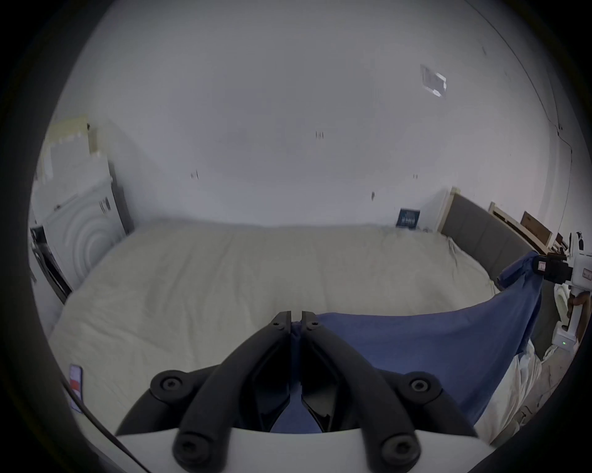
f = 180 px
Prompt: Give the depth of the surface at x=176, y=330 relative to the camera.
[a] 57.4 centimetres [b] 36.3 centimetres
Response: [b] 36.3 centimetres

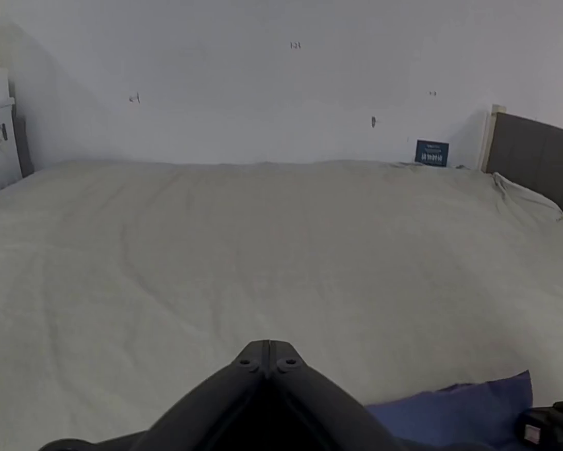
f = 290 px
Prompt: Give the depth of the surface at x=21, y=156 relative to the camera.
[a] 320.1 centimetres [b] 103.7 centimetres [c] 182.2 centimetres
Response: [b] 103.7 centimetres

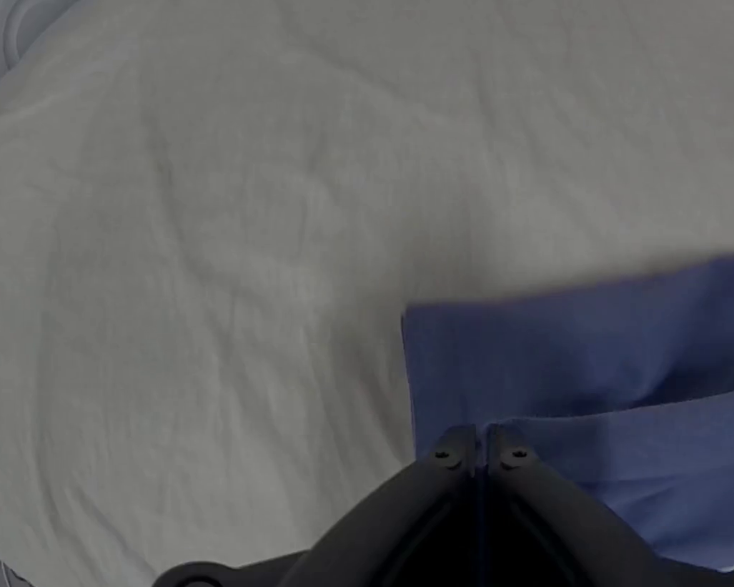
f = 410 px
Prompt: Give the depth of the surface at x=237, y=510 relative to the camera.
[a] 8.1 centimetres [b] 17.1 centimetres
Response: [b] 17.1 centimetres

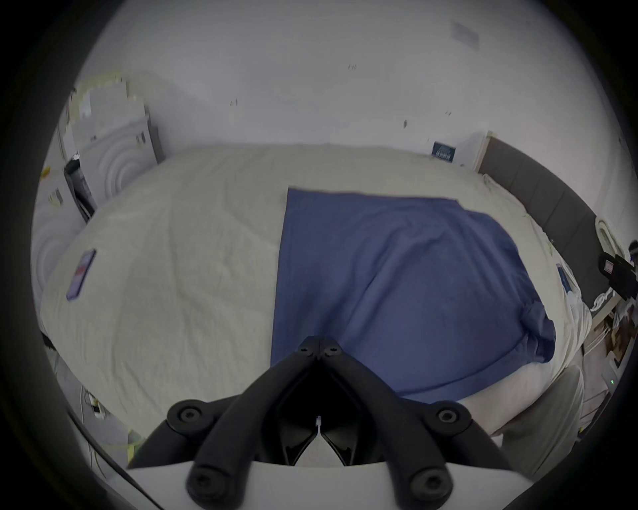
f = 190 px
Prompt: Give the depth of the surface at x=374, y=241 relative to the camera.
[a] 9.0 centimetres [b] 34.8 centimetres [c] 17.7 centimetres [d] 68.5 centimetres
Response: [b] 34.8 centimetres

